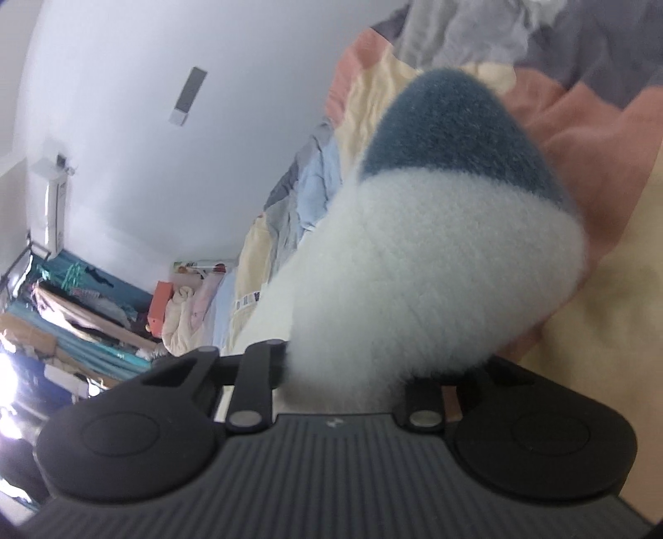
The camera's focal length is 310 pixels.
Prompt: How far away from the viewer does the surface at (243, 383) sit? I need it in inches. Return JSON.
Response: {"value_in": 2.8}

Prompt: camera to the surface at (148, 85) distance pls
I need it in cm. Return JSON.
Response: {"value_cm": 134.1}

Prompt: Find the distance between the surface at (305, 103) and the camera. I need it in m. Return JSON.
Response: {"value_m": 1.582}

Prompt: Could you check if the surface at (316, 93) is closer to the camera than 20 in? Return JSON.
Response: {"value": false}

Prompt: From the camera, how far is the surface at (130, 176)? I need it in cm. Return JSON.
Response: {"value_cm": 166.6}

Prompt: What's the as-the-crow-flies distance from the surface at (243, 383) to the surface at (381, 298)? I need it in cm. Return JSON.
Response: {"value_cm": 4.1}

